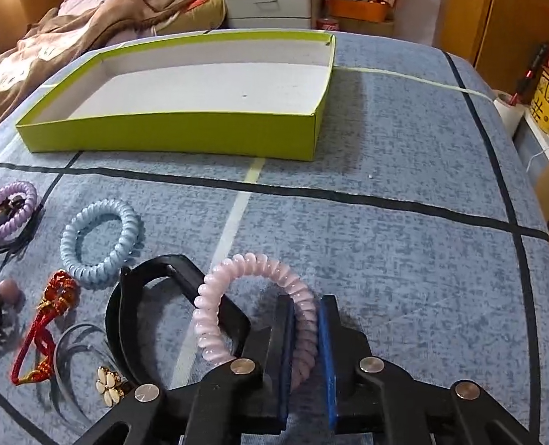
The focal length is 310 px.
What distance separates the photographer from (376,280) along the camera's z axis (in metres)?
0.130

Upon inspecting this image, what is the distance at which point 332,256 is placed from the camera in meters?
0.139

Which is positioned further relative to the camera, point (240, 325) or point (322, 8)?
point (322, 8)

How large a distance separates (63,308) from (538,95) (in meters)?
1.136

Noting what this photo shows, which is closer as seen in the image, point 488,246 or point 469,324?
point 469,324

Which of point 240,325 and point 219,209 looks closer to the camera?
point 240,325

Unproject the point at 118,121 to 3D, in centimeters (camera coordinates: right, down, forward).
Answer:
(-10.4, -6.7, 17.9)

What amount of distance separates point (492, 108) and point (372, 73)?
118 mm

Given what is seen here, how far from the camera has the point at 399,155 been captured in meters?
0.179

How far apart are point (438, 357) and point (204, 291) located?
3.80 inches

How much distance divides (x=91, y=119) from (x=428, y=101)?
25.9cm

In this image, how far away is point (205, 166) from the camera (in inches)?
7.25

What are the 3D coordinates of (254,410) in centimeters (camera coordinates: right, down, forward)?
(-0.6, 4.5, 6.5)

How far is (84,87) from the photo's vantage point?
0.926 feet

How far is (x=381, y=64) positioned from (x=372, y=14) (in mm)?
1313

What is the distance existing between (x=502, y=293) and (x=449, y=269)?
0.031m

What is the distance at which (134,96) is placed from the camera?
0.258 metres

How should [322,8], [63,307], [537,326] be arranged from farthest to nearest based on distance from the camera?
1. [322,8]
2. [63,307]
3. [537,326]

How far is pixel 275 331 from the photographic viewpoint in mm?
95

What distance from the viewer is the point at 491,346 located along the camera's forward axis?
10.2 centimetres

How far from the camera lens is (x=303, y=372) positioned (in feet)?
0.343

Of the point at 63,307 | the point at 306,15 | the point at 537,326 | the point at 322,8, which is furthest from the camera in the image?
the point at 322,8

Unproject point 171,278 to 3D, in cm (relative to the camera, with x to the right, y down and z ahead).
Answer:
(-4.4, 2.4, 12.6)
